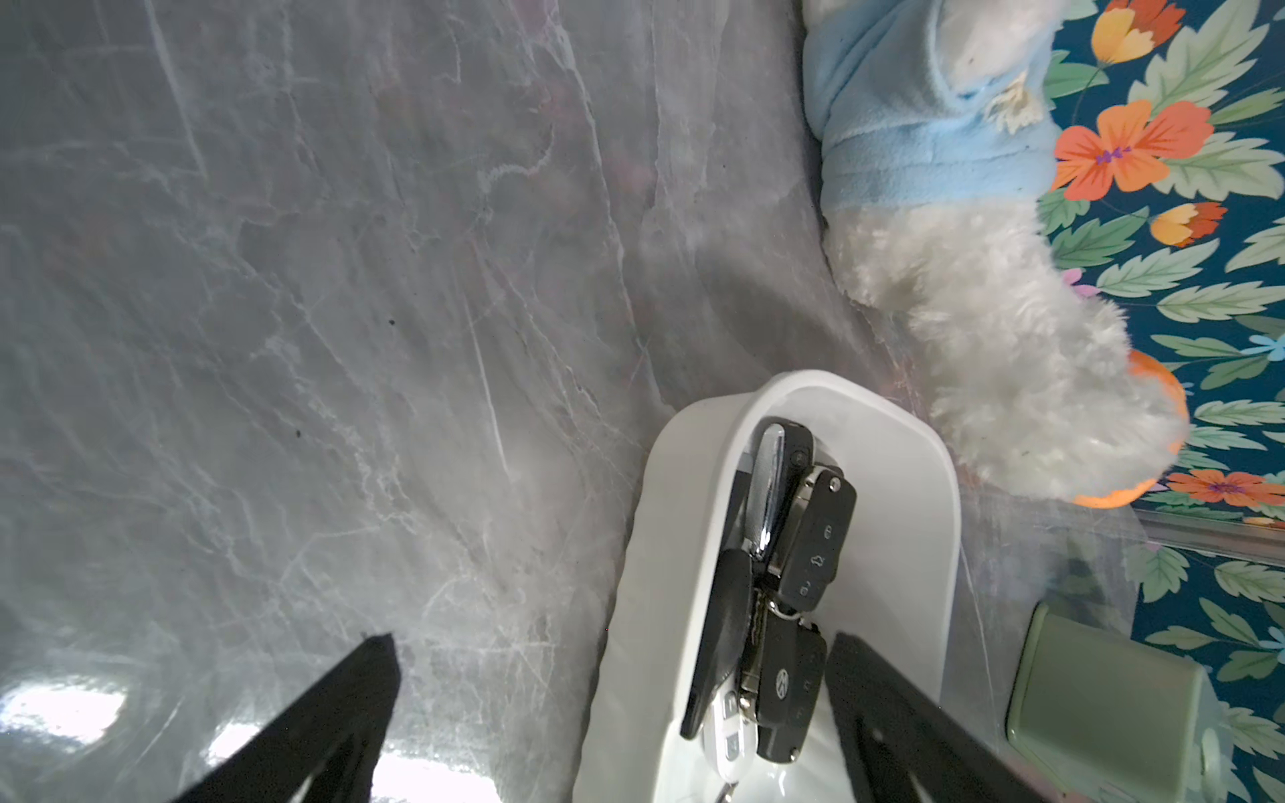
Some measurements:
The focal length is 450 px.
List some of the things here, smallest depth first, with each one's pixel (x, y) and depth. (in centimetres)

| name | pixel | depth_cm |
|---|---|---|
| white plush dog | [1032, 387] | 17.4 |
| black car key | [729, 613] | 20.0 |
| black car key | [804, 560] | 21.0 |
| black car key | [778, 656] | 21.6 |
| black car key | [783, 450] | 22.4 |
| black car key | [795, 690] | 23.3 |
| white plastic bin | [893, 589] | 23.6 |

